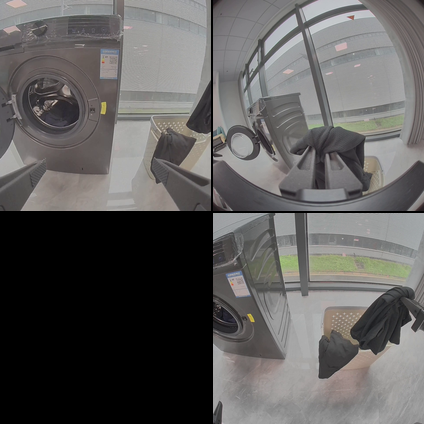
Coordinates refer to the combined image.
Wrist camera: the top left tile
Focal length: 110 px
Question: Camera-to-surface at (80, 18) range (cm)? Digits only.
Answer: 33.0

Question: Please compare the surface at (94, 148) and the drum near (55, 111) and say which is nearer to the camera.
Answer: surface at (94, 148)

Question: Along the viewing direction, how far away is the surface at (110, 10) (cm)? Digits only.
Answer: 92.3

